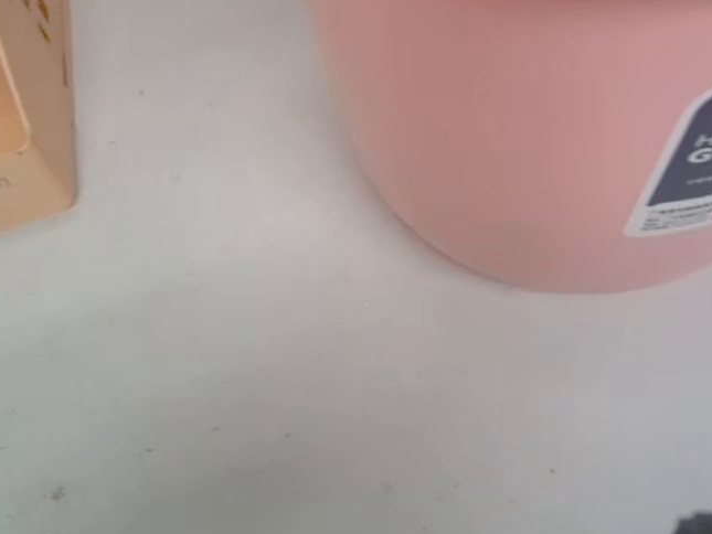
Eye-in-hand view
i need the depth for the pink bucket @ (528, 77)
Report lengths in inches.
Answer:
6.2 inches
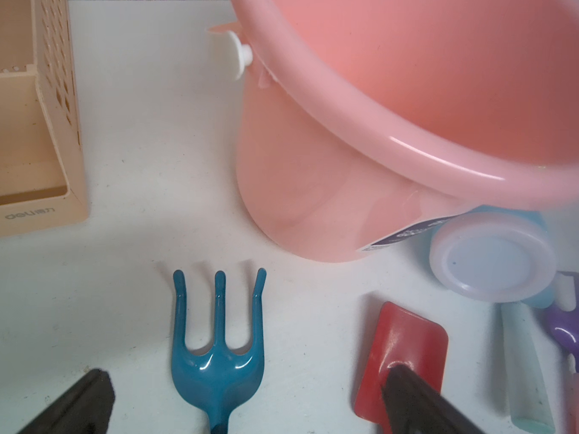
i need the depth for the blue fork @ (217, 360)
Report lengths in inches.
Answer:
8.4 inches
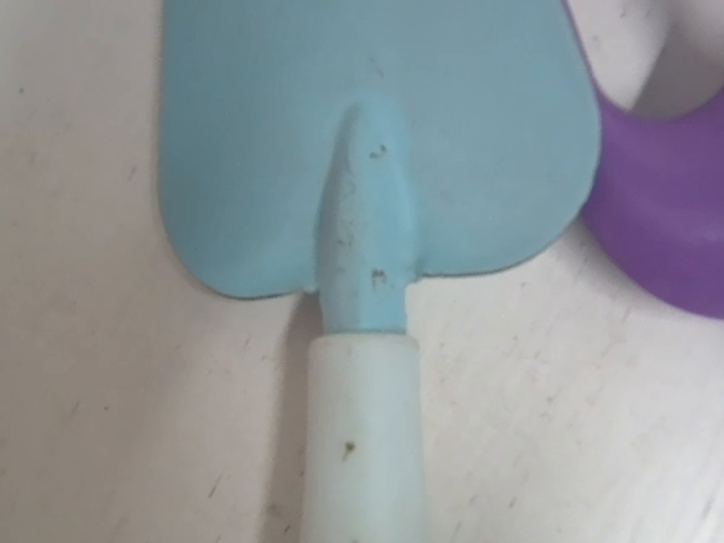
i need the depth for the light-blue trowel @ (365, 41)
Report lengths in inches.
Answer:
4.0 inches
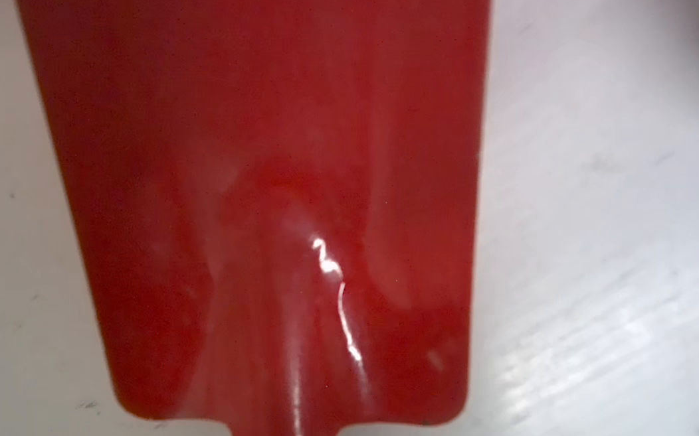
i need the depth for the surface at (495, 383)
Report lengths in inches.
Answer:
3.6 inches
